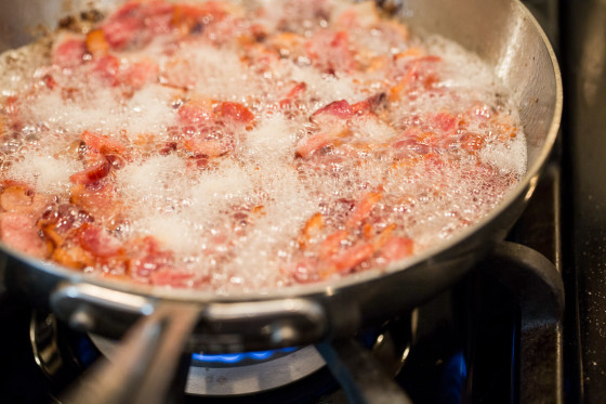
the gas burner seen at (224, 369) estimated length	0.165 m
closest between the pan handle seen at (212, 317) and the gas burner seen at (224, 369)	the pan handle
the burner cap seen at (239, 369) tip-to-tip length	0.103 m
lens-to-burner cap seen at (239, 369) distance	0.394 m
